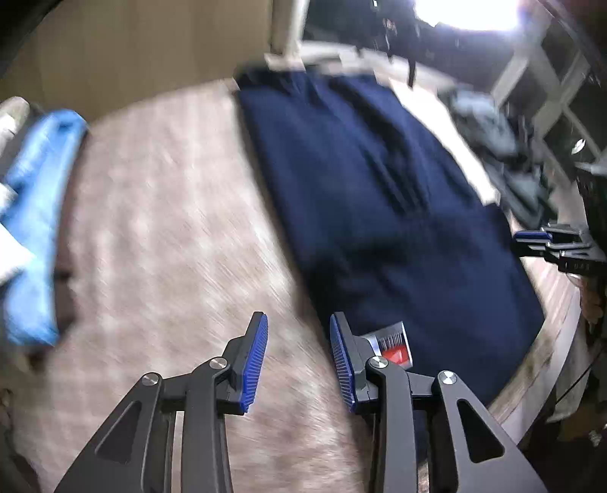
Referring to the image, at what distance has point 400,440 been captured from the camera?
4.2cm

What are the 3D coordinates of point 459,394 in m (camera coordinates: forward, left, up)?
(0.053, -0.052, -0.046)

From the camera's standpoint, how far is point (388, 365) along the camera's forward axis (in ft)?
0.241

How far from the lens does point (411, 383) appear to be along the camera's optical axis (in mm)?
68

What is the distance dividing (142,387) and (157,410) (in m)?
0.011

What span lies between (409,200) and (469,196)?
0.361 ft

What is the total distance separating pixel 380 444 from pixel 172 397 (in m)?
0.068

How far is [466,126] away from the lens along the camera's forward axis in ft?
1.002

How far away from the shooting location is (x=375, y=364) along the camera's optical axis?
75 mm

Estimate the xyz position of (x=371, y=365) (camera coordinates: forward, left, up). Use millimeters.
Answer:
(74, -25, -39)

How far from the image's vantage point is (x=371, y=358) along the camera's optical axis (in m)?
0.078

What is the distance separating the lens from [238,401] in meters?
0.063

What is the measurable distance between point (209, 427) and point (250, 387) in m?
0.029

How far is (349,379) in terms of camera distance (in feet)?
0.236

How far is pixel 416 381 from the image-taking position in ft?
0.225

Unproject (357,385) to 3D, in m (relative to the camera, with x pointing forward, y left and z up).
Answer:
(0.069, -0.019, -0.044)
